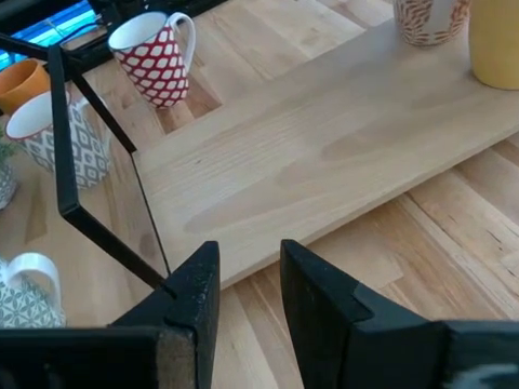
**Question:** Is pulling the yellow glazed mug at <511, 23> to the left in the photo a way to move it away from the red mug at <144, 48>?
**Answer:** No.

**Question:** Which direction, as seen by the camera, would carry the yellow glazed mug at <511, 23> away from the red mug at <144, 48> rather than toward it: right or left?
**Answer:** Right.

